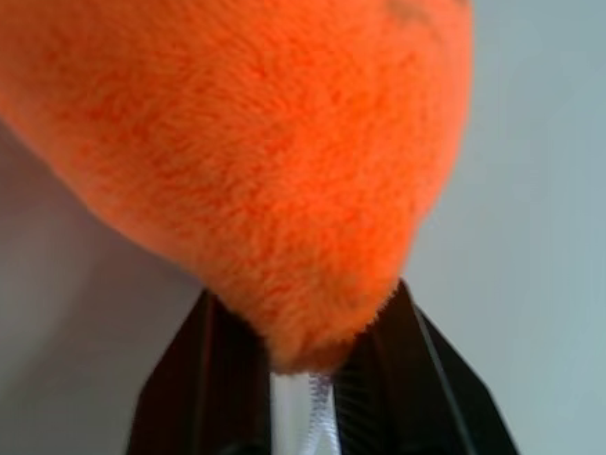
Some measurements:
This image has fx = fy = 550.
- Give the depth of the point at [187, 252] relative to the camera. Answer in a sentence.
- The distance from the camera to the point at [187, 252] is 0.065 m.
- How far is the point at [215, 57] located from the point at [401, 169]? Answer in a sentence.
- Between the point at [215, 57] and the point at [401, 169], the distance is 0.026 m.
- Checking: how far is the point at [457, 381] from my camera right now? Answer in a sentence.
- The range from the camera to the point at [457, 381] is 0.065 m.
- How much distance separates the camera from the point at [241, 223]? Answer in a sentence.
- Along the camera's viewing axis, the point at [241, 223] is 0.061 m out.
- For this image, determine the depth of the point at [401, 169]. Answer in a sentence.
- Judging by eye, the point at [401, 169] is 0.067 m from the camera.
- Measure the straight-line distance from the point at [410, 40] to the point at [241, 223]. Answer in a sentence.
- The actual distance between the point at [410, 40] and the point at [241, 223] is close to 0.031 m.
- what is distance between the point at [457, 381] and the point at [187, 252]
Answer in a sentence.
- A string stretched from the point at [457, 381] to the point at [187, 252] would measure 0.035 m.
